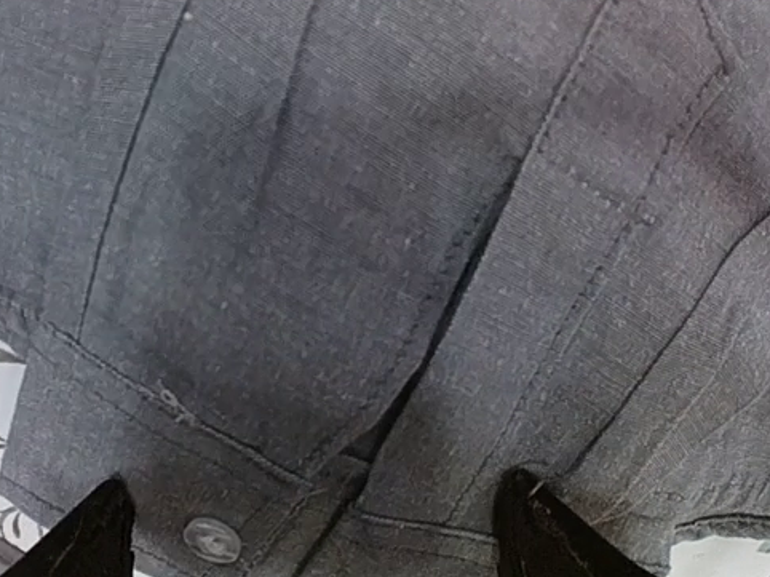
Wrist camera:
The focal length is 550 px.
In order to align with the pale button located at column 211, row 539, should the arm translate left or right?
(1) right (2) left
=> 2
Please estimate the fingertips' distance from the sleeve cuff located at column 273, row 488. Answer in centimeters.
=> 0.9 cm
